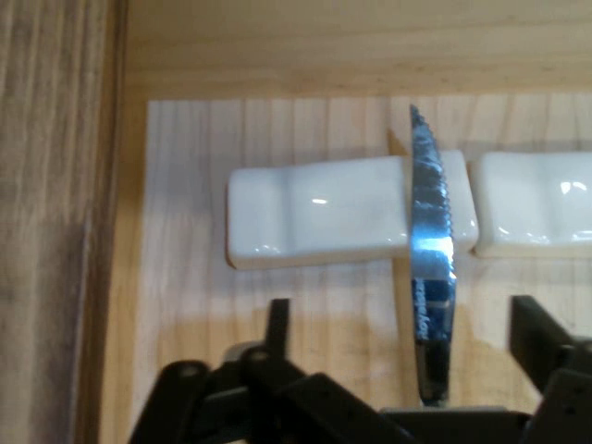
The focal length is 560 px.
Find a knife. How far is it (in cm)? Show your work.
Position in the image: (432, 264)
Endpoints: (411, 256), (453, 254)
Size in pixels = √((453 - 411)² + (256 - 254)²) = 42 px
True size ≈ 1.6 cm
Distance from the camera = focal length · true size / size in pixels = 560 · 1.6 / 42 = 21.3 cm
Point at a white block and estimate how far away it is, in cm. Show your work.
Position in the image: (533, 198)
Endpoints: (531, 154), (531, 256)
Size in pixels = 256 - 154 = 102 px
True size ≈ 4.4 cm
Distance from the camera = focal length · true size / size in pixels = 560 · 4.4 / 102 = 24.2 cm
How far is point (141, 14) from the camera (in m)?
0.201
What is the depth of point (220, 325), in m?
0.251
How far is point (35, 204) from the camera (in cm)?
15.0
